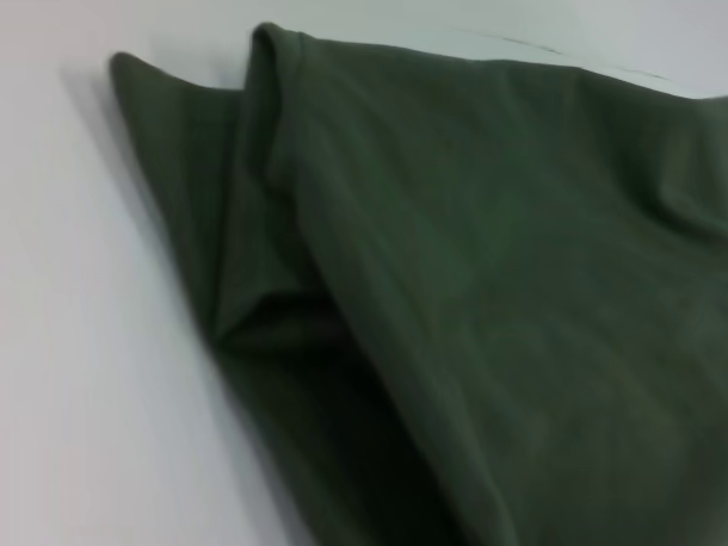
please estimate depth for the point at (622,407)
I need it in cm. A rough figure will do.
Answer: About 28 centimetres.
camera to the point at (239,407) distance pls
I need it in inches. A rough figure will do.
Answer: The depth is 8 inches.
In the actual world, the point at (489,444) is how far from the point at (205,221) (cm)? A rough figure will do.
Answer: It comes to 12 centimetres.
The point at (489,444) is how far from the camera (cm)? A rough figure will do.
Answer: I'd estimate 23 centimetres.
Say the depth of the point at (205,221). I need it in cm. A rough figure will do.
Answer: The camera is 24 centimetres from the point at (205,221).
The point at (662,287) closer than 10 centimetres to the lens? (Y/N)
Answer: N
